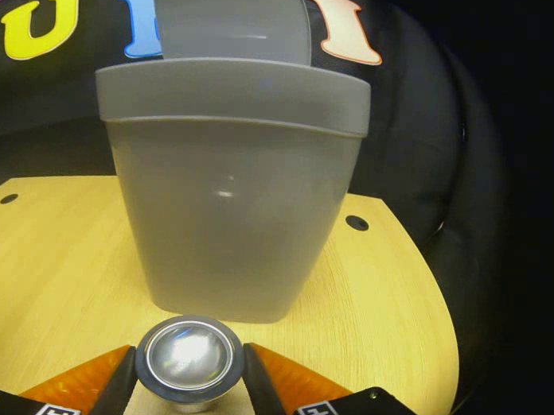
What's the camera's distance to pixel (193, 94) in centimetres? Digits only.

13.5

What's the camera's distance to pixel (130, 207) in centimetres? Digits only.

18.4

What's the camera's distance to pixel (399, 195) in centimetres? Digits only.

71.5

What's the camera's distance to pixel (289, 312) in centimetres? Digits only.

31.2

